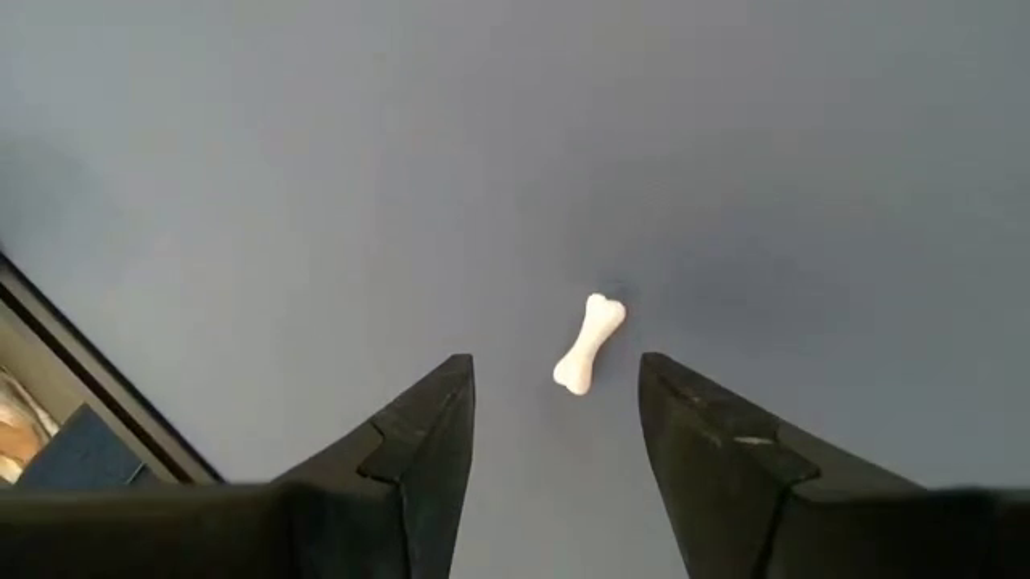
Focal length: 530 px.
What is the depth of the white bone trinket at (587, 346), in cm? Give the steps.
Physical size ≈ 2.7 cm
Edge pixels: (568, 388), (611, 298)
Size in the image = √((611 - 568)² + (388 - 298)²) = 100 px
Distance from the camera = focal length × physical size / size in the image = 530 × 2.7 / 100 = 14.3 cm
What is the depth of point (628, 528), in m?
0.15
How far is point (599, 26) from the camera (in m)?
0.12
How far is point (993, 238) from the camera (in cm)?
10.4
